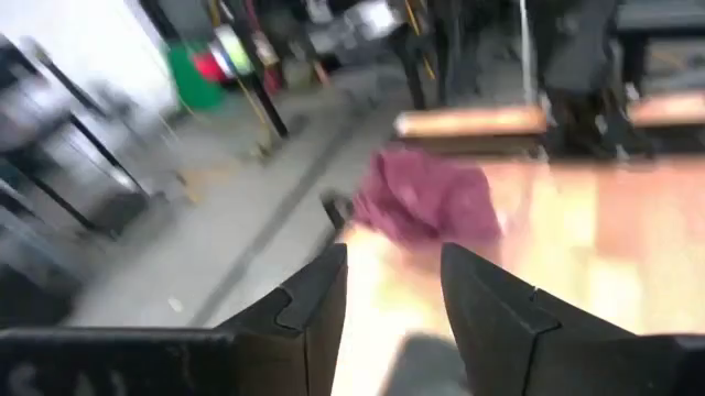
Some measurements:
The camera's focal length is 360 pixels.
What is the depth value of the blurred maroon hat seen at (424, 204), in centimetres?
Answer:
Close to 45.8 centimetres.
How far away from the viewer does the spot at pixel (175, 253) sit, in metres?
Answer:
Estimated at 2.650 metres.
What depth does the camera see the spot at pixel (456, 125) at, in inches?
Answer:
Depth: 32.6 inches.
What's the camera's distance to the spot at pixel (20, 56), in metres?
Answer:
Roughly 2.581 metres from the viewpoint.
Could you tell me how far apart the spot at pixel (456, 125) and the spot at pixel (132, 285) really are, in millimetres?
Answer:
2605 millimetres
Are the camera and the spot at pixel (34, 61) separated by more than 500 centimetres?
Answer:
no
